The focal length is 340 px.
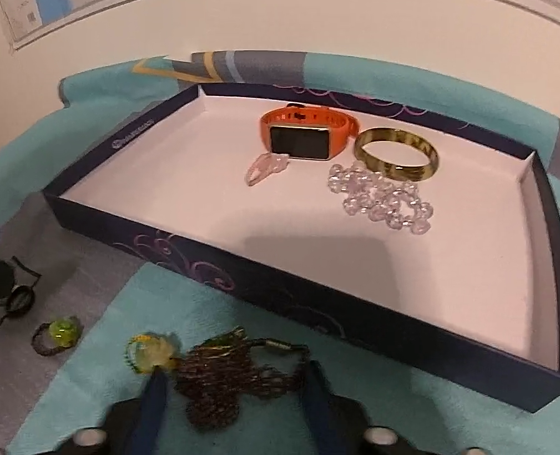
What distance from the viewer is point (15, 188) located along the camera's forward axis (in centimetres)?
26.4

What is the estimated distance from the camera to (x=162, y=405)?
96 mm

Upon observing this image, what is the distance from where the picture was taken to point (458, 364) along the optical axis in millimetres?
105

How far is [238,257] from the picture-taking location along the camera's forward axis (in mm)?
128

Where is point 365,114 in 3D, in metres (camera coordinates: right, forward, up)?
(0.069, 0.255, 0.091)

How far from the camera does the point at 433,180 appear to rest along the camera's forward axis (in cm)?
21.3

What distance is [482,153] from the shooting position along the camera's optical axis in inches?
8.78

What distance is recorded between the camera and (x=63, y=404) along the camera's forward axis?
0.362 feet

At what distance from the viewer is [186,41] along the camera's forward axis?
1.224 ft

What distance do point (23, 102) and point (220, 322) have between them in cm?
80.6

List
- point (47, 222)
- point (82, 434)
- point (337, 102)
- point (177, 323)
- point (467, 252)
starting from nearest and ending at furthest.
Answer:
point (82, 434) → point (177, 323) → point (467, 252) → point (47, 222) → point (337, 102)

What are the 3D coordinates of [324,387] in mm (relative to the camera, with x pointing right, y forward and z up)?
(15, 95, -48)

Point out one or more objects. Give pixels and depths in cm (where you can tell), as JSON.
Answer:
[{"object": "mottled bangle", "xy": [396, 161]}, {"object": "black ring", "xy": [20, 301]}, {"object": "green-yellow beaded ring", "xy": [153, 352]}, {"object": "orange watch", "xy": [299, 133], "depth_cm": 22.2}, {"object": "small beaded ring", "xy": [56, 334]}, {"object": "pink clip", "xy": [266, 168], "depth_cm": 22.1}]

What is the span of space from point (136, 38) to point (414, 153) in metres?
0.389

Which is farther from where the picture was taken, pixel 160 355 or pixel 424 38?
pixel 424 38

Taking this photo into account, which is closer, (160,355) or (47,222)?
(160,355)

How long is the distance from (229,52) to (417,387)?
1.209ft

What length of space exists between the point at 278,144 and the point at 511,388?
0.196 metres
